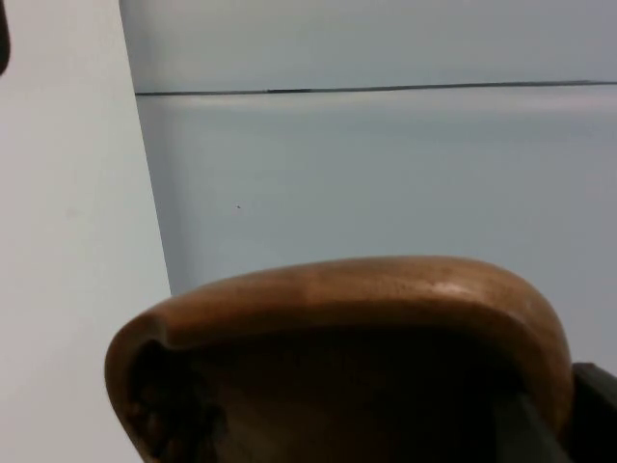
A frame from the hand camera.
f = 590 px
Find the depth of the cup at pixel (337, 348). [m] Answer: 0.122 meters.
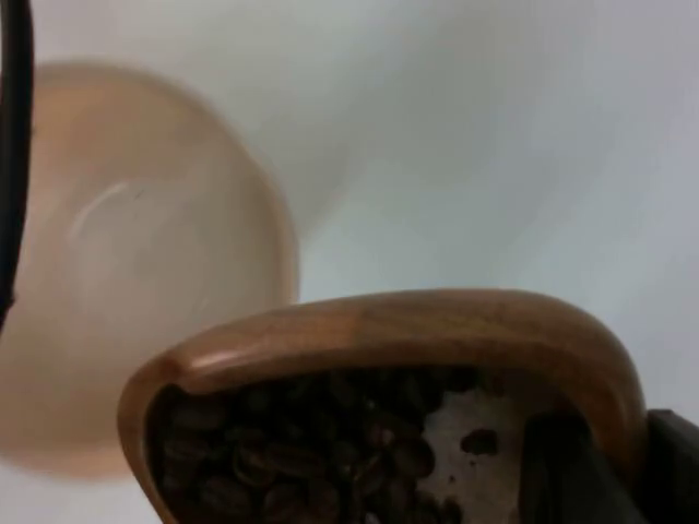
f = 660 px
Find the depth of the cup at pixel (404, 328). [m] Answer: 0.111 meters.
